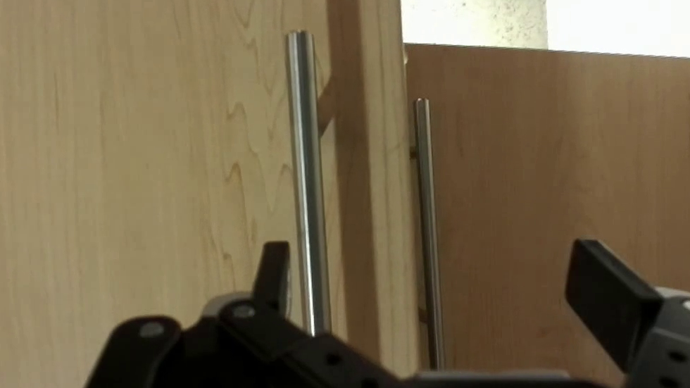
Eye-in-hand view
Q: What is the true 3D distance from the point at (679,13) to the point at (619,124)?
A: 0.318 meters
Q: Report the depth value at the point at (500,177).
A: 0.444 meters
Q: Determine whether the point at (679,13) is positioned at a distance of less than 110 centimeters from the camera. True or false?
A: True
